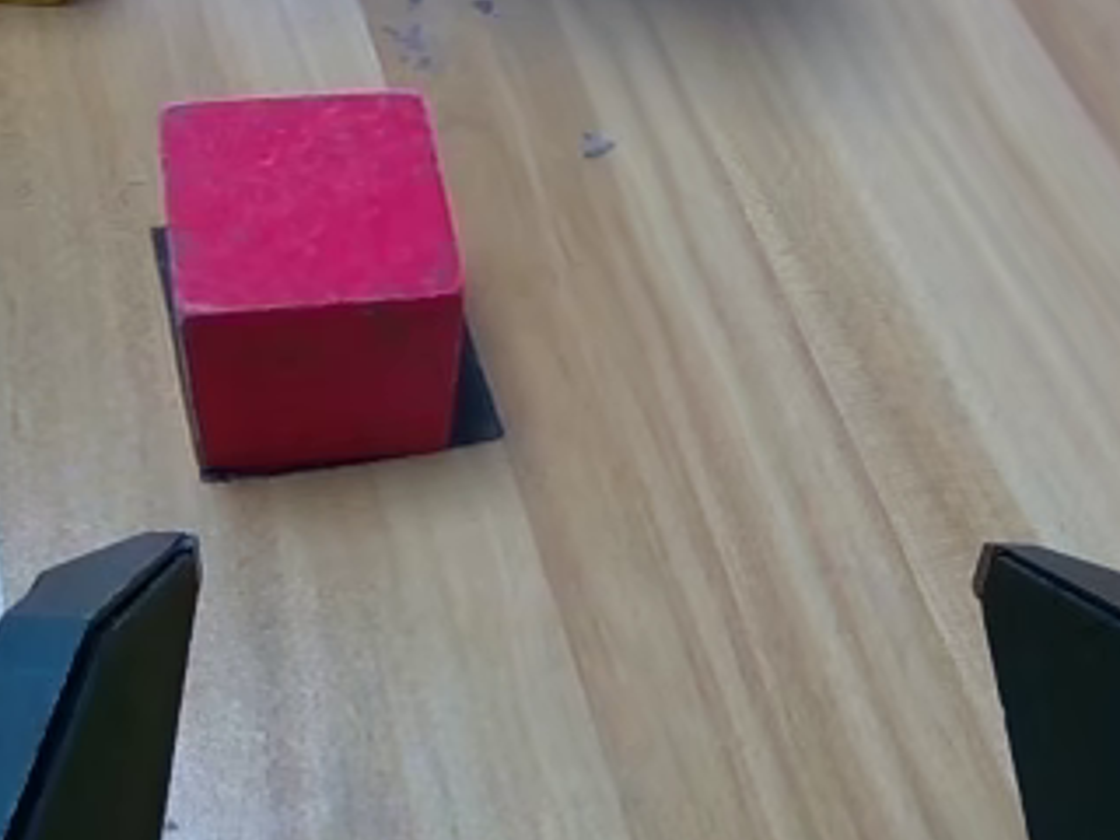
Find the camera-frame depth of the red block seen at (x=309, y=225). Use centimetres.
It's about 19.4 cm away.
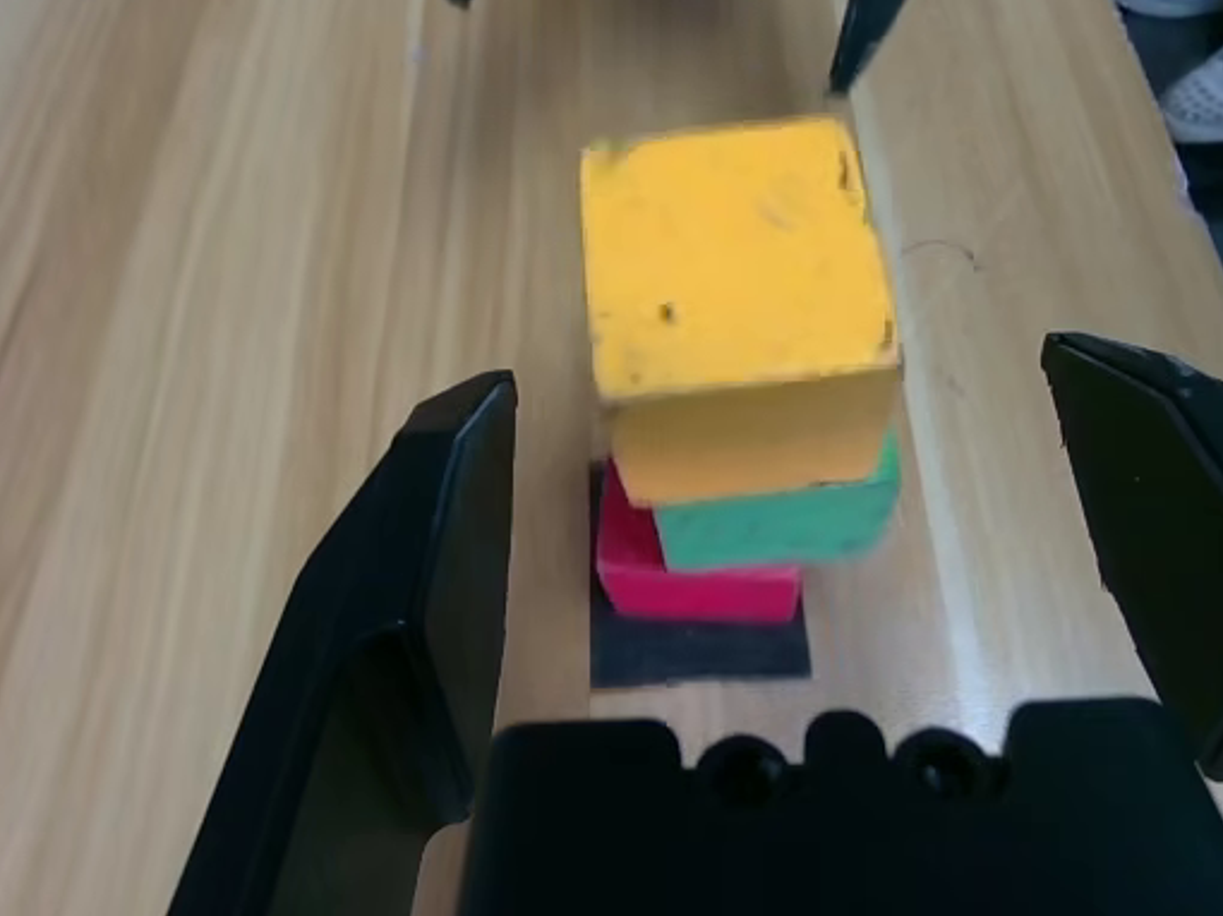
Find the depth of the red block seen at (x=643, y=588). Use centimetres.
It's about 19.3 cm away.
